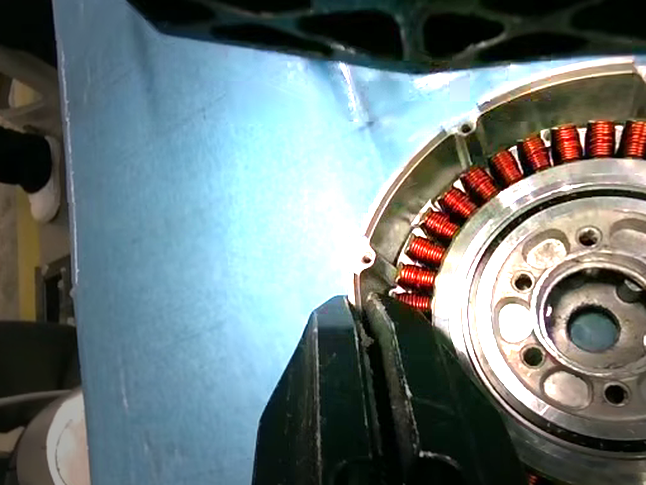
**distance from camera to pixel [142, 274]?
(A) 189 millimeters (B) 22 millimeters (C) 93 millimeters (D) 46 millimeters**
A

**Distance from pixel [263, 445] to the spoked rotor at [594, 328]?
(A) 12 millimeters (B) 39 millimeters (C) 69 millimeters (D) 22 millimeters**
C

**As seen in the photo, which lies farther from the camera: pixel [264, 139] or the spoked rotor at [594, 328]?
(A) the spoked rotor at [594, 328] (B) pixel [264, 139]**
B

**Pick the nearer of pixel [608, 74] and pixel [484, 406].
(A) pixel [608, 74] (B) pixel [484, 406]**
B

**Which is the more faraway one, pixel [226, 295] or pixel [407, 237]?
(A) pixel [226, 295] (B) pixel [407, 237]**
A

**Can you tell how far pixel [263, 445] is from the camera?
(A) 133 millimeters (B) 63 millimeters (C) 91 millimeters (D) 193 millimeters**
B

